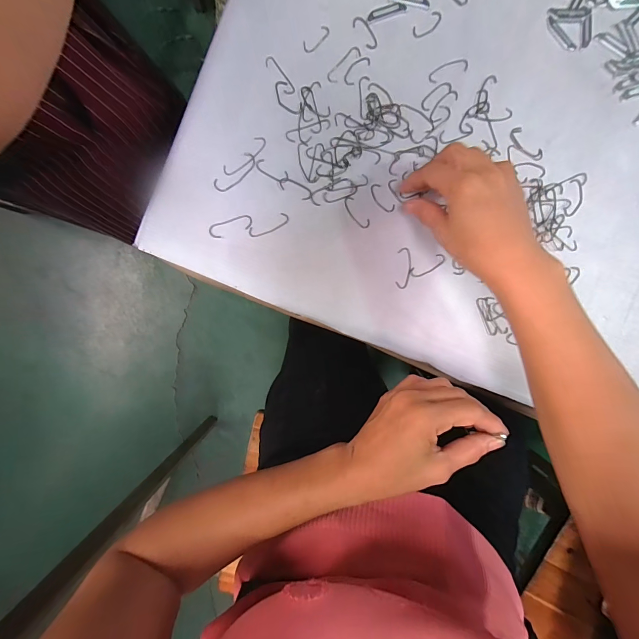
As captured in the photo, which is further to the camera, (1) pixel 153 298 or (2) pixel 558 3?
(1) pixel 153 298

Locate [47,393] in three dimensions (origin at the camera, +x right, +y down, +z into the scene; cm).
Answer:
(-96.7, 26.5, 118.3)

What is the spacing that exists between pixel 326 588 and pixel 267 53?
17.56 inches

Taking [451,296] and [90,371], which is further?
[90,371]

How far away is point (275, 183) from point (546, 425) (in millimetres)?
317

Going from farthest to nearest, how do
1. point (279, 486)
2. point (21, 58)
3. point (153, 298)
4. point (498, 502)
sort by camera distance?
point (153, 298), point (498, 502), point (279, 486), point (21, 58)

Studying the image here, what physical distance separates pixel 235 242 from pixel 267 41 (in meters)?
0.197

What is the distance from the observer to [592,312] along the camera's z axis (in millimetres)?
341

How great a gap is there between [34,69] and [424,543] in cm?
43.6

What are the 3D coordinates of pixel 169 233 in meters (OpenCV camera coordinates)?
(-0.150, -0.086, 0.332)

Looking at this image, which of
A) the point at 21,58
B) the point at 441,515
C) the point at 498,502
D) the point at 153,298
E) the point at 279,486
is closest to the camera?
the point at 21,58

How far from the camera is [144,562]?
249mm

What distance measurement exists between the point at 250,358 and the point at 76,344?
617 mm

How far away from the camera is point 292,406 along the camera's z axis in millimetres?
459

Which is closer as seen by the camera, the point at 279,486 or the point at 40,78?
the point at 40,78

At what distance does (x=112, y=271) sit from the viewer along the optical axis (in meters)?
1.071

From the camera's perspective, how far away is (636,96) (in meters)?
0.330

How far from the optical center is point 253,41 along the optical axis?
0.325 m

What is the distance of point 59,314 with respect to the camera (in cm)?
115.4

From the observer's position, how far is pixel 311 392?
17.79 inches

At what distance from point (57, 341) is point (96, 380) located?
19.3 cm

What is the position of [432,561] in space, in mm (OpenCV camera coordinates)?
(97, 207, 285)

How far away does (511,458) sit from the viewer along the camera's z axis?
428mm
